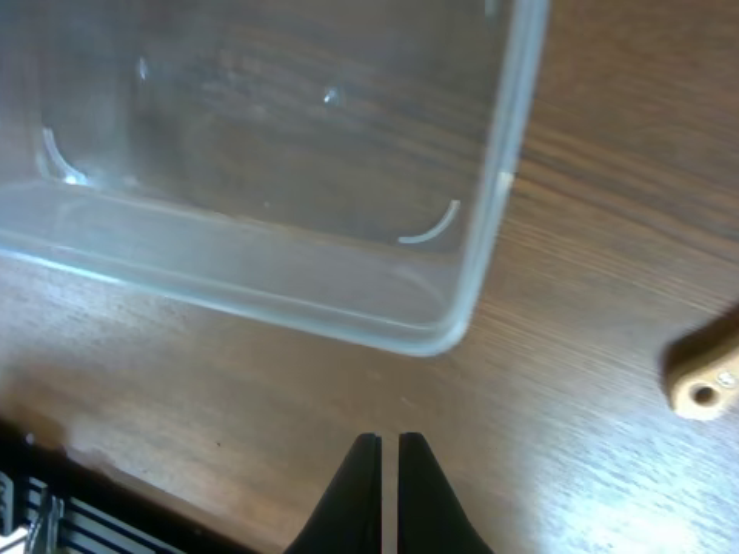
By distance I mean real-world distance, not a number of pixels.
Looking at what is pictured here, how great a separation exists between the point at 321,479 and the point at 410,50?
0.277m

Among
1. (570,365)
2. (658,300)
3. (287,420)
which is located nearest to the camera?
(658,300)

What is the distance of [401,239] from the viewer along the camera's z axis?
0.284m

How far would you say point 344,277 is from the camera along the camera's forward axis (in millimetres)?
300

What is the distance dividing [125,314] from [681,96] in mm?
359

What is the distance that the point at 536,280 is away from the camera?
268 millimetres

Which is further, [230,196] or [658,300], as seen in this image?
[230,196]

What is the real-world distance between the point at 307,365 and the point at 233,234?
0.312 ft

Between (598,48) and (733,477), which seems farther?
(733,477)

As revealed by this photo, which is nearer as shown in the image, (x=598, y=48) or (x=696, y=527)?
(x=598, y=48)

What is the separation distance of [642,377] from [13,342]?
17.53 inches

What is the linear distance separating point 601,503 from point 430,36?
0.281 metres

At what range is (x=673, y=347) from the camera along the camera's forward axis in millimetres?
257

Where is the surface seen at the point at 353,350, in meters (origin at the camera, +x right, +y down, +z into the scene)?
(-0.010, 0.045, 0.311)

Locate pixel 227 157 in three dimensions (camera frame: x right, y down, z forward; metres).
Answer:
(-0.085, -0.071, 0.301)

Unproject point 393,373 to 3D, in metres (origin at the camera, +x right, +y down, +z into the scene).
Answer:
(0.015, 0.059, 0.307)

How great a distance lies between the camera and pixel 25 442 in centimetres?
42.1

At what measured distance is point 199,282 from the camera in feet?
1.083

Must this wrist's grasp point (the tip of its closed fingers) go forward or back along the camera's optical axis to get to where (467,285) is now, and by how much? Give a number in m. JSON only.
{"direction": "forward", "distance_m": 0.185}

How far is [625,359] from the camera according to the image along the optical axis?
0.871ft

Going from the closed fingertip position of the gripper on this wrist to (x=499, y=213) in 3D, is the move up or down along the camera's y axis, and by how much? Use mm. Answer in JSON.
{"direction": "up", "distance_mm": 69}

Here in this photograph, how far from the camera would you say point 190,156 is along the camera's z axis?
1.009ft

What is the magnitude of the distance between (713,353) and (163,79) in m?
0.340

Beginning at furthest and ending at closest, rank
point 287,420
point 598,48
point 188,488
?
point 188,488, point 287,420, point 598,48

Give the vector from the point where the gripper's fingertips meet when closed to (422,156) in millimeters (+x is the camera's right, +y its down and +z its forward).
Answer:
(27, -100, 174)

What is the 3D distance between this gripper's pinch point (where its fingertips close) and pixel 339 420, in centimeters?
24.1

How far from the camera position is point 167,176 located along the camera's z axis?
0.316m
